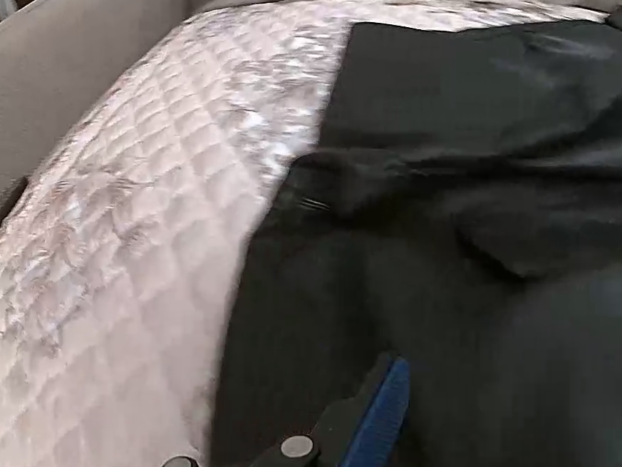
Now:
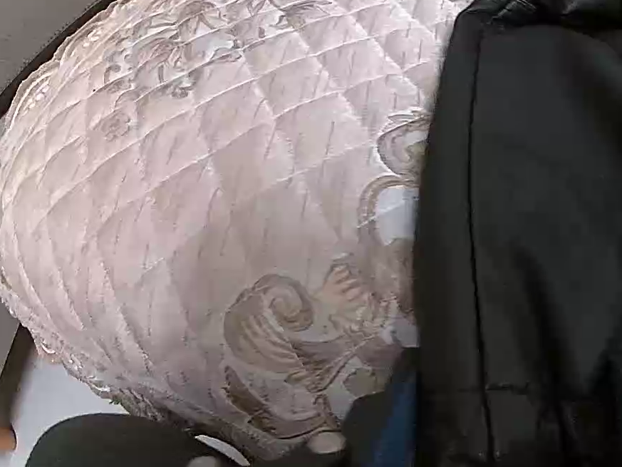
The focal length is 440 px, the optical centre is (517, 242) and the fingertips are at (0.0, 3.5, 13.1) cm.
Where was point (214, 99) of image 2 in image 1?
[75, 360]
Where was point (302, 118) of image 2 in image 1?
[129, 390]
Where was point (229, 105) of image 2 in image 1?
[86, 369]
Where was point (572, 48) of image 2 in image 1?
[355, 263]
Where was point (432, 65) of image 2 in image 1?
[226, 309]
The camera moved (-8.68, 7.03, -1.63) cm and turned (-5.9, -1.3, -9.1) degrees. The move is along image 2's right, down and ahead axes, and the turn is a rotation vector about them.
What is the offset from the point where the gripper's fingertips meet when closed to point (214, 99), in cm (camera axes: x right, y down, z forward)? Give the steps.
Match in image 1: (75, 360)
Lens distortion: too large to triangulate
Depth: about 14.5 cm
Right of the camera: about -12.7 cm
Down from the camera: about -6.0 cm
Offset = (right, down, depth) - fingertips = (-12.7, -6.0, 14.5) - (0.0, 3.5, 13.1) = (-12.7, -9.5, 1.4) cm
Between the fingers? no
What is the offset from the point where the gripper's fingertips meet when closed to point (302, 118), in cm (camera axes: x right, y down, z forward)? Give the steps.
Match in image 1: (129, 390)
Lens distortion: too large to triangulate
Depth: about 14.9 cm
Right of the camera: about -8.2 cm
Down from the camera: about -4.7 cm
Offset = (right, down, depth) - fingertips = (-8.2, -4.7, 14.9) - (0.0, 3.5, 13.1) = (-8.2, -8.2, 1.8) cm
Between the fingers? no
